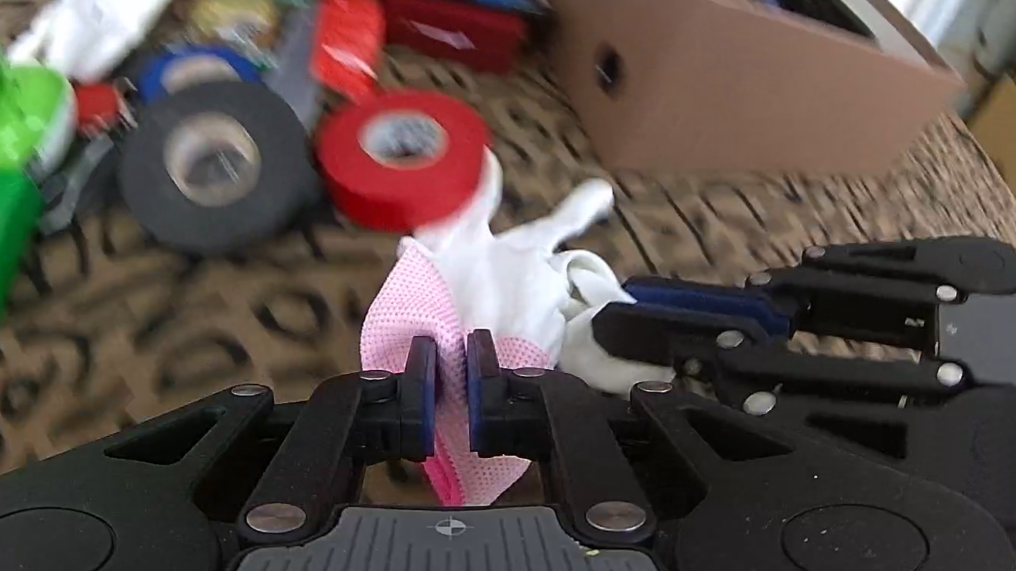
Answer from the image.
(1) To put the red tape roll at (403, 155) where the black tape roll at (213, 176) is, should it go right or left in the photo?
Solution: left
(2) As the image shows it, is the cardboard box at (678, 75) left or right of the red tape roll at (403, 155)?
Solution: right
(3) In terms of width, is the red tape roll at (403, 155) larger than 10 cm?
Solution: no
(4) Which vertical direction in the frame gets the black tape roll at (213, 176) over to the cardboard box at (678, 75)?
Solution: up
